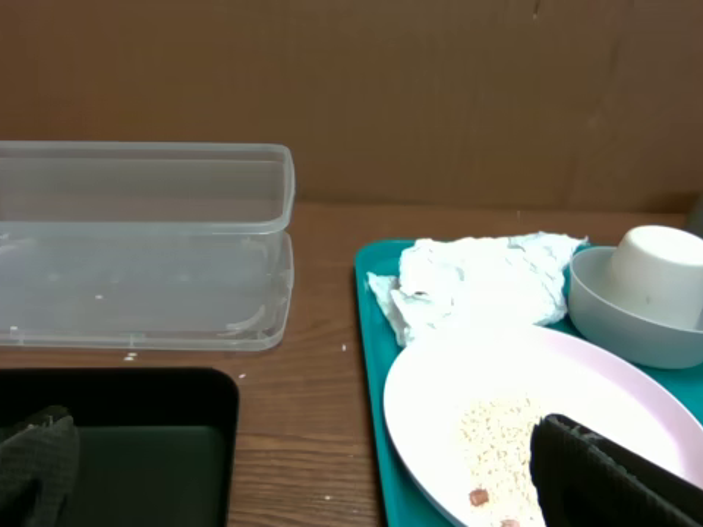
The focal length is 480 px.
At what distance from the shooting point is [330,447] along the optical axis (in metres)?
0.288

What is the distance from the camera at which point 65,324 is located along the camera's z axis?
1.137 feet

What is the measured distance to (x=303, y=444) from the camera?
28.8 centimetres

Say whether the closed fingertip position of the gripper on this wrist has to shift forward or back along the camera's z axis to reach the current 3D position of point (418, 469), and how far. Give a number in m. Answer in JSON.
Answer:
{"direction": "forward", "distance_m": 0.165}

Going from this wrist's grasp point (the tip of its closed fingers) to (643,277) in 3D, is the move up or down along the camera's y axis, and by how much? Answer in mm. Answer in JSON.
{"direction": "up", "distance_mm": 24}

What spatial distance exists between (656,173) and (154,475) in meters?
0.658

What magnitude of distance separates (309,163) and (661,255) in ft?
1.255

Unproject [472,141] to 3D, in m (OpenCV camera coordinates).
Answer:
(0.144, -0.148, 0.590)

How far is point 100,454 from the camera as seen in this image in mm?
263

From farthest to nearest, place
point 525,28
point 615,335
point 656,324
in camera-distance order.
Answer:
point 525,28 > point 615,335 > point 656,324

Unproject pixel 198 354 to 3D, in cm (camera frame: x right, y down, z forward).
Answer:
(-11.5, 6.9, 34.8)

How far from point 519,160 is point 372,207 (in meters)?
0.188

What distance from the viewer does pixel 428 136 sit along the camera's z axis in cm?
58.4

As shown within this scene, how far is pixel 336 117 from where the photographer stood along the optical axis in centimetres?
56.6

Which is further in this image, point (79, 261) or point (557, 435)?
point (79, 261)

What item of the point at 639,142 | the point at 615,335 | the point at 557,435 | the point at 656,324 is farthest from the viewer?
the point at 639,142

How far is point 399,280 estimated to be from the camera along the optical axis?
0.417 m

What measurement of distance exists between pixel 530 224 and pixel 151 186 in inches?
17.22

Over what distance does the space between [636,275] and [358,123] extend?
0.337 metres

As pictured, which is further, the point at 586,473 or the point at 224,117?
the point at 224,117

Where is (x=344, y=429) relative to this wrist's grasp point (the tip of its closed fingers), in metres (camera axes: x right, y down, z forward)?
(0.005, 0.071, 0.207)

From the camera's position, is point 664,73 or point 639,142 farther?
point 639,142

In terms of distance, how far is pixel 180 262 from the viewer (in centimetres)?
31.7

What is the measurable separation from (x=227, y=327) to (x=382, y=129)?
1.077 ft

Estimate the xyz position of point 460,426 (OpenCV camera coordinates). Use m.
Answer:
(0.066, 0.101, 0.300)

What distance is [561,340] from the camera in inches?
13.92

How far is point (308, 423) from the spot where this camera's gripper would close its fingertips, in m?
0.220
